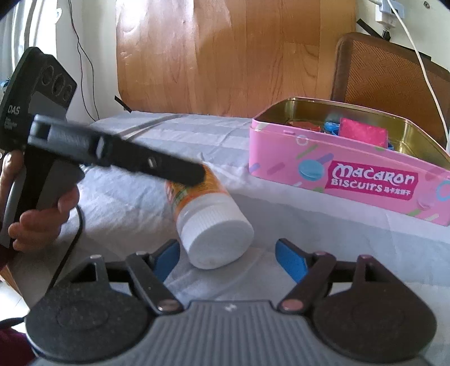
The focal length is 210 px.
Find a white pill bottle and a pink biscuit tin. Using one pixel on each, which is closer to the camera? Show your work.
White pill bottle: pixel (214, 231), depth ≈ 11.4 cm
Pink biscuit tin: pixel (408, 181), depth ≈ 16.0 cm
Depths: 11.4 < 16.0
Closer: white pill bottle
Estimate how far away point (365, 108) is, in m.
0.369
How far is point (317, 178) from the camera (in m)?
0.212
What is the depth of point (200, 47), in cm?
44.2
